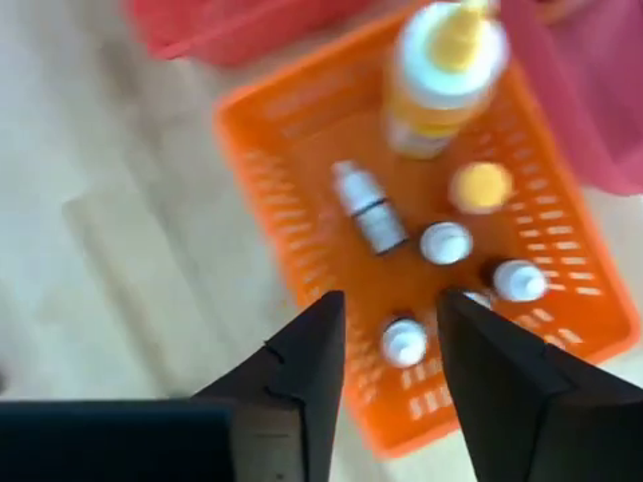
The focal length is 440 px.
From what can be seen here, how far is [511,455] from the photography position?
6.7 centimetres

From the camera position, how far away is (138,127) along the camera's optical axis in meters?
0.233

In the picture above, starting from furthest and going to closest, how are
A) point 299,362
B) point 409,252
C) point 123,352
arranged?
point 123,352 → point 409,252 → point 299,362

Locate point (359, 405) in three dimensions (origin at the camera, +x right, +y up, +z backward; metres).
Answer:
(0.015, -0.063, -0.166)

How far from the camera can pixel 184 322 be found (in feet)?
0.763

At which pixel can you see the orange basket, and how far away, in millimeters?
(549,200), 167 millimeters

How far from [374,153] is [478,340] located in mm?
152

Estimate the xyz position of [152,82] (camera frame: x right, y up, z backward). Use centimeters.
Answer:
(-8.7, 8.2, -23.2)

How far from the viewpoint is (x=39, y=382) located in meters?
0.242

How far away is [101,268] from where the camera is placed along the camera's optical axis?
0.237 meters

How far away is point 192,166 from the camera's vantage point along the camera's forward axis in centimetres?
23.0

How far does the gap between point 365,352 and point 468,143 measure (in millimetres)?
113

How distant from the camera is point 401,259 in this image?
0.217 m

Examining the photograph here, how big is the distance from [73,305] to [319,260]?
0.136 m

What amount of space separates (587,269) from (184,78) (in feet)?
0.692

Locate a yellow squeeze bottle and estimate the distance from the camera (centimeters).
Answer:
[441, 67], 11.7 centimeters

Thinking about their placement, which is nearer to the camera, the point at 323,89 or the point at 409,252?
the point at 323,89

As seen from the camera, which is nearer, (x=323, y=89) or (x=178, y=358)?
(x=323, y=89)

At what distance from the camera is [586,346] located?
0.159 metres
